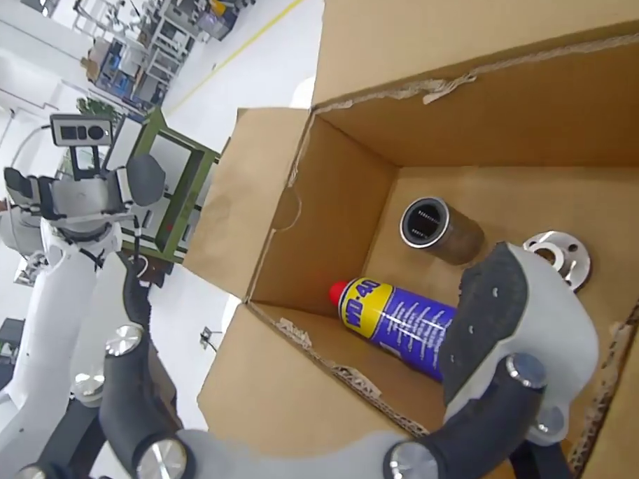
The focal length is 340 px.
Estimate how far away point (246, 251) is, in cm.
38.6
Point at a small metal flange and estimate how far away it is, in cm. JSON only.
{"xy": [561, 254], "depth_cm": 26.6}
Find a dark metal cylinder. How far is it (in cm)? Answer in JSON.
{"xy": [443, 229], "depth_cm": 30.3}
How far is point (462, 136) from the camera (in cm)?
31.2
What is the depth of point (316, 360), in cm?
26.0
